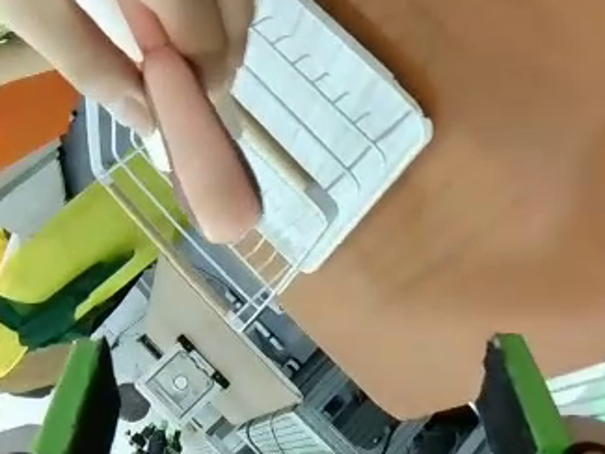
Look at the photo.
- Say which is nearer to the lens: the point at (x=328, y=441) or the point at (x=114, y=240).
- the point at (x=328, y=441)
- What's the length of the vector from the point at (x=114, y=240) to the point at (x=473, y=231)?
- roughly 1978 millimetres
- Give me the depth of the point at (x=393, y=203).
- roughly 700 millimetres
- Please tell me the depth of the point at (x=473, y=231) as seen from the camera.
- roughly 633 millimetres
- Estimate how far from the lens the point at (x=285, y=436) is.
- roughly 2193 millimetres
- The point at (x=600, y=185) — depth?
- roughly 483 millimetres
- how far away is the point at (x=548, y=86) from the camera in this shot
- roughly 462 millimetres
